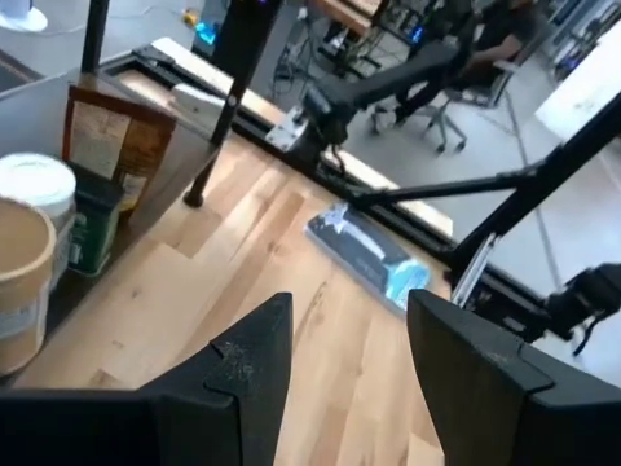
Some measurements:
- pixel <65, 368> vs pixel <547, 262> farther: pixel <547, 262>
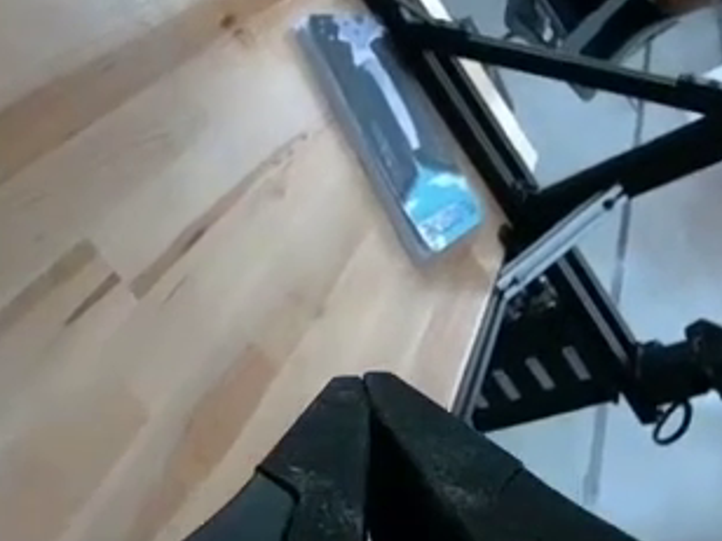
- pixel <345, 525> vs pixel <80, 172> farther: pixel <80, 172>
